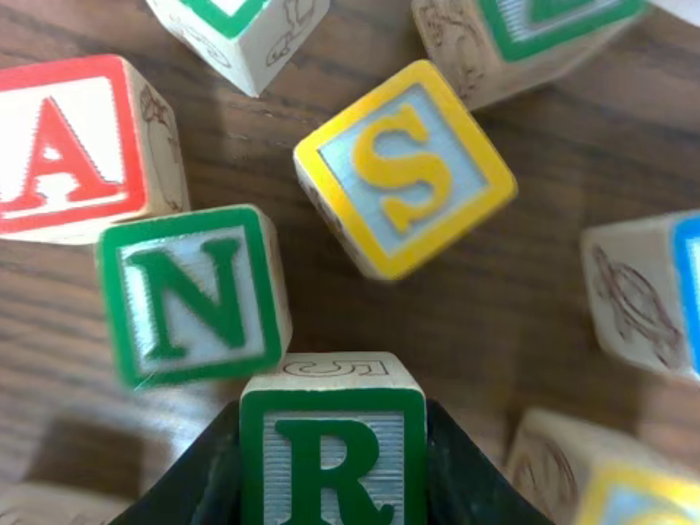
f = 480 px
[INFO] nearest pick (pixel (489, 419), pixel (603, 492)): pixel (603, 492)
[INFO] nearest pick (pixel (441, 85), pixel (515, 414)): pixel (441, 85)
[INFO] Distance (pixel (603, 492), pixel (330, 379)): 5.4 centimetres
